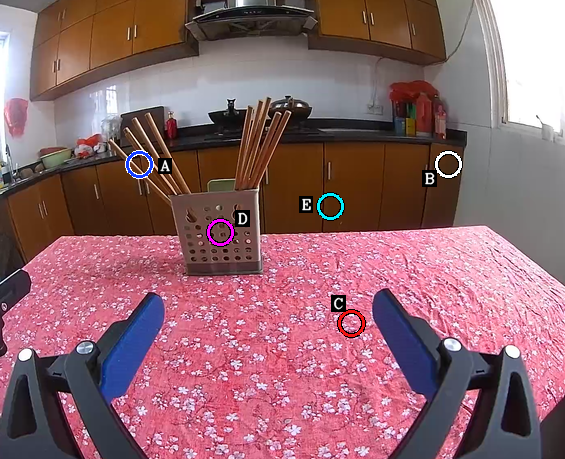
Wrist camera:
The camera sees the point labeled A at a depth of 4.6ft.
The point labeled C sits 1.0ft from the camera.
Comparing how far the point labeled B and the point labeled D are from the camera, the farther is the point labeled B.
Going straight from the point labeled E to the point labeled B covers 3.4ft.
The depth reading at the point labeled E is 5.4ft.
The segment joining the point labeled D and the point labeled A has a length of 4.5ft.
